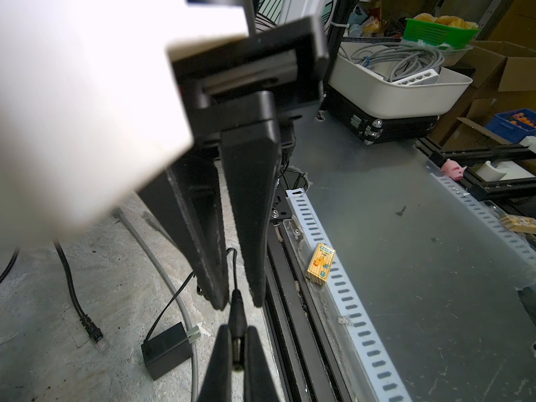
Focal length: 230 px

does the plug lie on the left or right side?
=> left
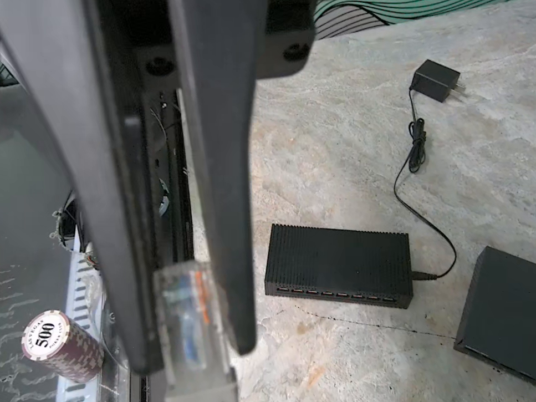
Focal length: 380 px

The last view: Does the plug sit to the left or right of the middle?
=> left
